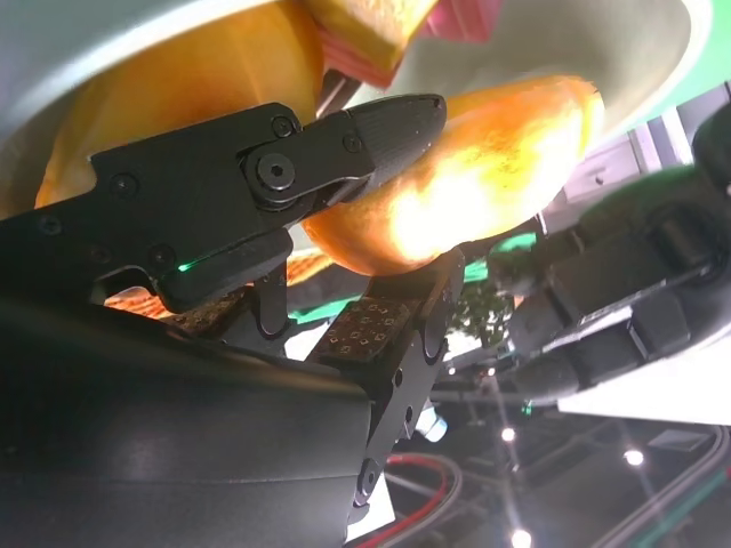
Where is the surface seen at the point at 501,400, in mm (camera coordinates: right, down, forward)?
(1798, 1751, 6083)

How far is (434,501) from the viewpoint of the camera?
4571 millimetres

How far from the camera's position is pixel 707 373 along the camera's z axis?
1890mm

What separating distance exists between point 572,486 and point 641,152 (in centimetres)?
315.9

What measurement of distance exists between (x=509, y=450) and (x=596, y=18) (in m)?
5.496

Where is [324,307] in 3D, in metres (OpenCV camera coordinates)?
(-0.101, 0.076, 0.974)

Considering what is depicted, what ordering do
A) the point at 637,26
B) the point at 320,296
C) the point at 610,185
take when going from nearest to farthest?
the point at 637,26
the point at 320,296
the point at 610,185

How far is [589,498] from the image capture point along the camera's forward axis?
3.487 metres

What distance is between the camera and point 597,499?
342.7 centimetres

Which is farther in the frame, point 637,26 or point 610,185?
point 610,185

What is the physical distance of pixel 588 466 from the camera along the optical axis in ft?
12.918

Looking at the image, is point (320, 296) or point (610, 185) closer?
point (320, 296)

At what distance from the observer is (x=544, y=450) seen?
182.76 inches

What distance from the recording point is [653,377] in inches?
82.03

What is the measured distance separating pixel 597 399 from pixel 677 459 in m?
1.792

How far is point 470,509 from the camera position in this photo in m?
4.120

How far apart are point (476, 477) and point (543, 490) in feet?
3.063

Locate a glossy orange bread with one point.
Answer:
(480, 171)
